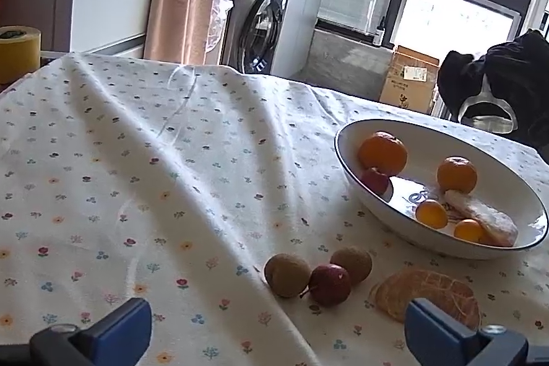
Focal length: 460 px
For the white bowl at column 500, row 188 to end up at the red fruit at column 328, row 280, does it shift right or left?
left
Should the yellow tape roll be moved right or left so that it lands in the horizontal middle of the photo?
right
From where the camera sits, is the kiwi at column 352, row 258 farther or closer than the white bowl at column 500, row 188?
closer
